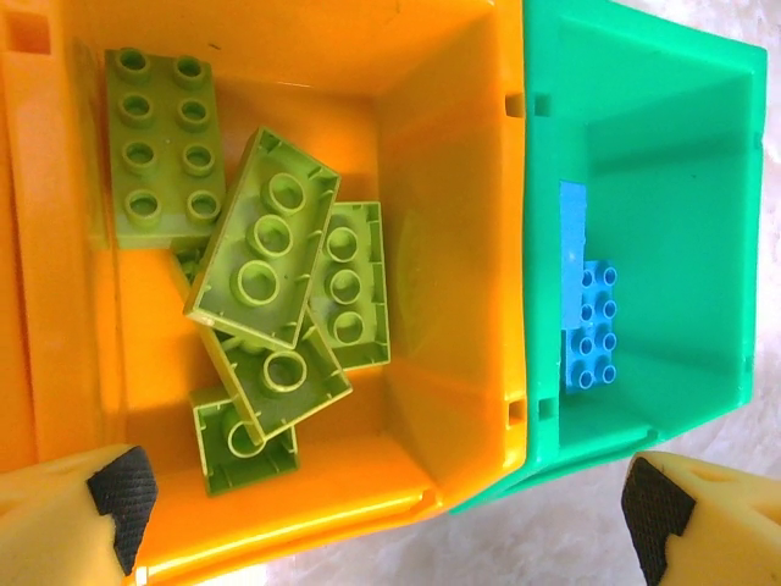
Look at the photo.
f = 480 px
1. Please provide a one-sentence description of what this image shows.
Seen from above between two gripper fingers, an orange bin containing green toy building bricks stands beside a green bin containing blue toy building bricks, on a pale surface.
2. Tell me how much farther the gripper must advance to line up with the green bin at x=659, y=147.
Roughly 154 mm.
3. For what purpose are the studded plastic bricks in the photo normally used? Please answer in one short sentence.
They are normally joined together to build toy structures.
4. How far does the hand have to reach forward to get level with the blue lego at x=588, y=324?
Roughly 134 mm.
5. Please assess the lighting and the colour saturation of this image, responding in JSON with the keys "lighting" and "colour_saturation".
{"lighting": "bright", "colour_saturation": "high"}
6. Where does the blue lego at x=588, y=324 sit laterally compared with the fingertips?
Right: 98 mm.
